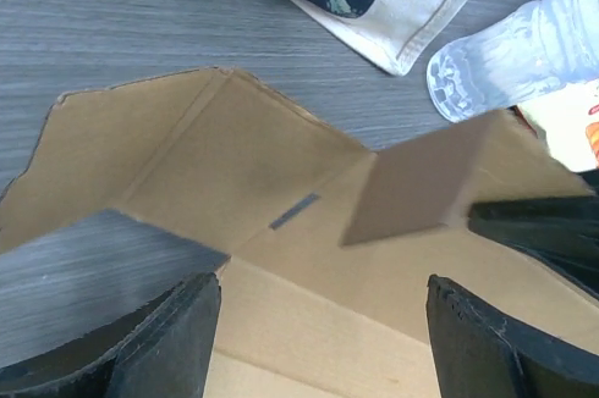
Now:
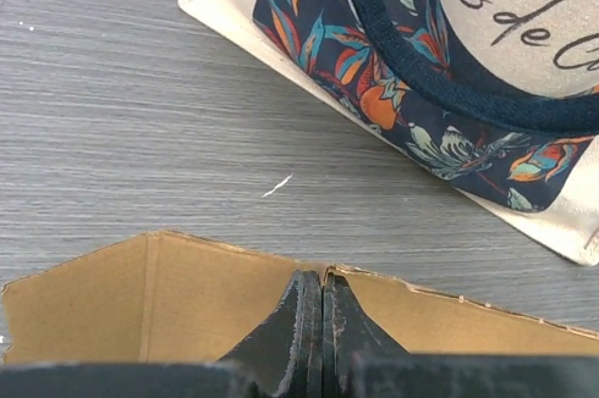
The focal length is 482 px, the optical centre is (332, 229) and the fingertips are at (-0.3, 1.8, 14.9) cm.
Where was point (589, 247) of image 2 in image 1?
[401, 57]
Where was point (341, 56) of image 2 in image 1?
out of view
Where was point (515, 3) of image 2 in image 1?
out of view
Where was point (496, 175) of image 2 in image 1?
out of view
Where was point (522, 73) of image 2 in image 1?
out of view
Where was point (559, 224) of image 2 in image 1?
[375, 31]
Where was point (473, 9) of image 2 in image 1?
out of view
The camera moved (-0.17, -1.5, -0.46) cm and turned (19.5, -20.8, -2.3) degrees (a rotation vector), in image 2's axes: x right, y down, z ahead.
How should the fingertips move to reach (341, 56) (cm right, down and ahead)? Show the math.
Same point in image 1: out of view, so can't triangulate
Depth ≈ 27.4 cm
Right of the camera = (x − centre x) × depth ÷ focal length = (341 − 332) × 27.4 ÷ 482 = 0.5 cm
Down from the camera = (y − centre y) × depth ÷ focal length = (56 − 229) × 27.4 ÷ 482 = -9.8 cm
Offset = (right, down, depth) − fingertips = (0.5, -9.8, 27.4) − (-0.3, 1.8, 14.9) = (0.8, -11.6, 12.5) cm
Between the fingers? no
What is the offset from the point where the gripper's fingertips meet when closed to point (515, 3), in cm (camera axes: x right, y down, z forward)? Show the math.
Same point in image 1: out of view, so can't triangulate
Depth ≈ 15.8 cm
Right of the camera = (x − centre x) × depth ÷ focal length = (515 − 332) × 15.8 ÷ 482 = 6.0 cm
Down from the camera = (y − centre y) × depth ÷ focal length = (3 − 229) × 15.8 ÷ 482 = -7.4 cm
Offset = (right, down, depth) − fingertips = (6.0, -7.4, 15.8) − (-0.3, 1.8, 14.9) = (6.3, -9.2, 0.9) cm
Between the fingers? no
